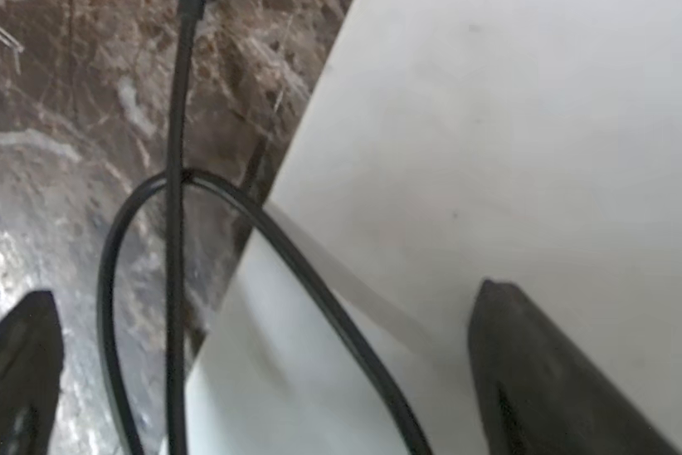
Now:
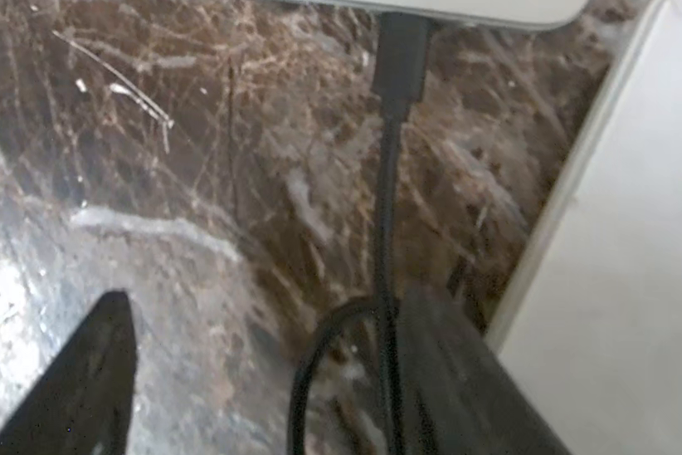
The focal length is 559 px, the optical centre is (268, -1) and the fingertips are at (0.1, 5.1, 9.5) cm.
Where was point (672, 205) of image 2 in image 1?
[404, 62]
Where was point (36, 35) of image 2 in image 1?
out of view
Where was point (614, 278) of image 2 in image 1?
[358, 129]
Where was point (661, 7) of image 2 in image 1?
out of view
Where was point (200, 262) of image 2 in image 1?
[46, 165]
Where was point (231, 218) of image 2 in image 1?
[72, 125]
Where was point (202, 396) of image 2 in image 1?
[49, 278]
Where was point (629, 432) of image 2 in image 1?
[370, 256]
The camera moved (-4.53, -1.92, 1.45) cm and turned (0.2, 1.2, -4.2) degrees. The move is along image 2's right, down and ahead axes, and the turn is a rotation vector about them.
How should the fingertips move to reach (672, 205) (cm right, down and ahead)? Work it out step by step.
Same point in image 1: (404, 62)
Lens distortion: small
Without the rotation = (404, 62) rotated by (-0.2, -1.2, 4.2) degrees = (387, 73)
Disparity in x = 387 - 672 = -285 px
Pixels from centre = 387 - 268 = 119 px
Depth = (focal length * move right - pixels from centre * move ahead) / disparity = (559 * (-4.53) - 119 * 1.45) / (-285) = (-2532.27 - 172.55) / (-285) = -2704.82 / (-285) = 9.5 cm
Right of the camera: about 6.9 cm
Down from the camera: about 3.3 cm
From the fingertips = (right, down, depth) - fingertips = (6.9, 3.3, 9.5) - (0.1, 5.1, 9.5) = (6.8, -1.8, 0.0) cm
Between the fingers? no
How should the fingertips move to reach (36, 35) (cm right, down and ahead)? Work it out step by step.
Same point in image 1: out of view, so can't triangulate
Estimated depth: about 14.0 cm
Right of the camera = (x - centre x) * depth / focal length = (36 - 268) * 14.0 / 559 = -5.8 cm
Down from the camera = (y - centre y) * depth / focal length = (35 - (-1)) * 14.0 / 559 = 0.9 cm
From the fingertips = (right, down, depth) - fingertips = (-5.8, 0.9, 14.0) - (0.1, 5.1, 9.5) = (-5.9, -4.2, 4.5) cm
Between the fingers? no
